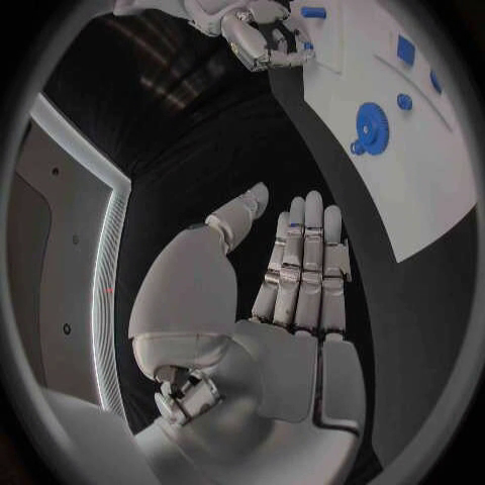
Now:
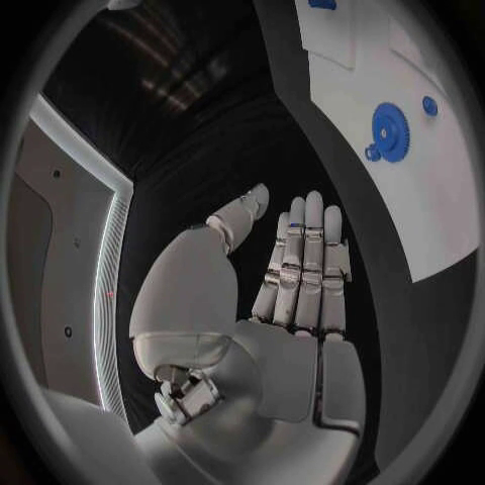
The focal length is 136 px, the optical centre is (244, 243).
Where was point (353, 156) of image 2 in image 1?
[341, 151]
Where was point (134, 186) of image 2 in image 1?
[132, 183]
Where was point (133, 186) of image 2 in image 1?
[131, 183]
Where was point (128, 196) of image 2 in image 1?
[126, 193]
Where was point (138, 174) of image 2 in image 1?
[136, 171]
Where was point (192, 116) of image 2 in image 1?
[190, 115]
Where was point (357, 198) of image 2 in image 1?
[347, 192]
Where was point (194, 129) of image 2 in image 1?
[192, 128]
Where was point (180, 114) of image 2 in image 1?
[178, 113]
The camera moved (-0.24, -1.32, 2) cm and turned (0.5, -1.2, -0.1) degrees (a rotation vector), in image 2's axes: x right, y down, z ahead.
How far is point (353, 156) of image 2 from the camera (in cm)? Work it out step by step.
Match in image 1: (341, 151)
Lens distortion: too large to triangulate
Depth by eye ≈ 19.3 cm
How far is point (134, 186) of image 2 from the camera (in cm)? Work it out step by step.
Match in image 1: (132, 183)
Lens distortion: too large to triangulate
Depth by eye ≈ 133.1 cm
